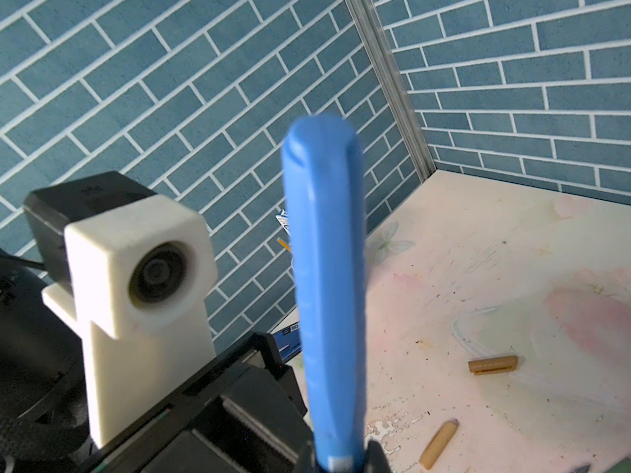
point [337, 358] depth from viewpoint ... 65 millimetres
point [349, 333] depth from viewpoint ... 63 millimetres
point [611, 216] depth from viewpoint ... 480 millimetres
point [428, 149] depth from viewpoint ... 793 millimetres
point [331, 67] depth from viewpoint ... 684 millimetres
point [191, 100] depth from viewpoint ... 596 millimetres
